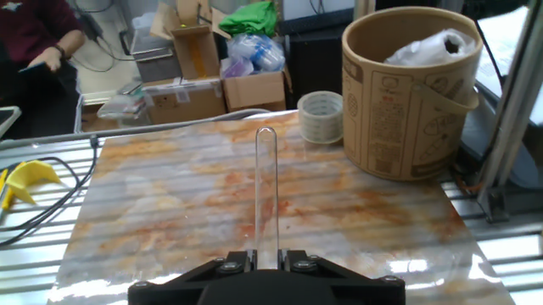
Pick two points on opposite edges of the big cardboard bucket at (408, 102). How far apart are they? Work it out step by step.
Physical size ≈ 19.5 cm
Edge pixels: (343, 93), (476, 93)
Size in pixels = 476 − 343 = 133 px
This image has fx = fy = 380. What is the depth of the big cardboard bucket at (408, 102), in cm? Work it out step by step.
Depth = focal length × physical size ÷ size in pixels = 380 × 19.5 ÷ 133 = 55.7 cm
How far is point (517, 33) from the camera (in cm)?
68.9
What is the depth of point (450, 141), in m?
0.606
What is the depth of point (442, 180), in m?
0.643
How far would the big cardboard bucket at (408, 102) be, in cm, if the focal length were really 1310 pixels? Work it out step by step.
Depth = focal length × physical size ÷ size in pixels = 1310 × 19.5 ÷ 133 = 192.1 cm
